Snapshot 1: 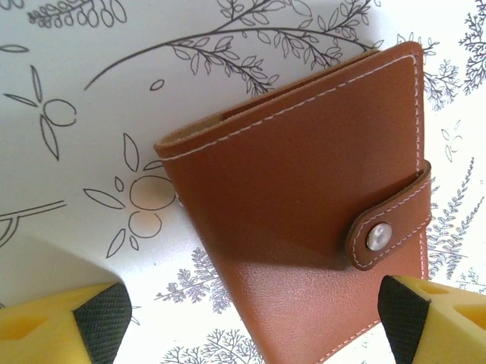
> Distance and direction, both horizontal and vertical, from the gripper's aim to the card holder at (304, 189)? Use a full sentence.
The in-plane displacement between the gripper axis and the card holder at (304, 189) amounts to 1.4 centimetres right and 3.5 centimetres up.
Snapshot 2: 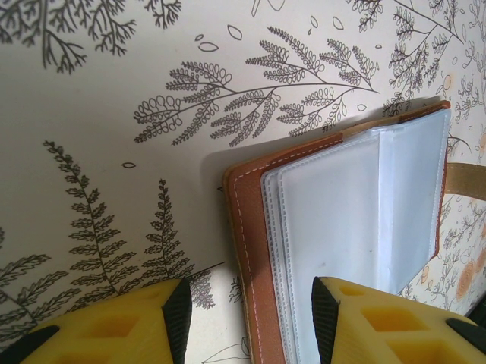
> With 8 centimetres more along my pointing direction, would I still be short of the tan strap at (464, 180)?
Yes
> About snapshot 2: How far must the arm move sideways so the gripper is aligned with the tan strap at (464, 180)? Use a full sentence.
Relative to the jaws, the side-to-side position of the tan strap at (464, 180) is 13.7 centimetres right.
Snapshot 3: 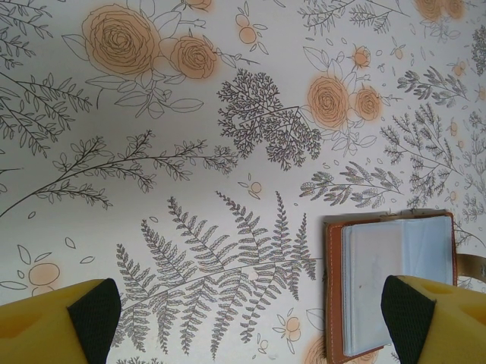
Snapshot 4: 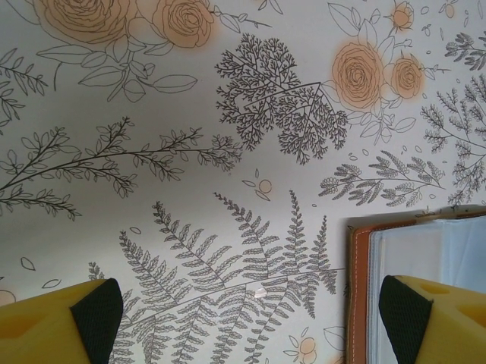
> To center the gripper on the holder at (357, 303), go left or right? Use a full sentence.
Relative to the gripper, the holder at (357, 303) is on the right.
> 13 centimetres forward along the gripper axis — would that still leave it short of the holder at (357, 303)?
No
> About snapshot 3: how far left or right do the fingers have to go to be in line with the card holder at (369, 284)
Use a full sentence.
I need to move sideways to line up with the card holder at (369, 284), and the move is 9.2 centimetres right.
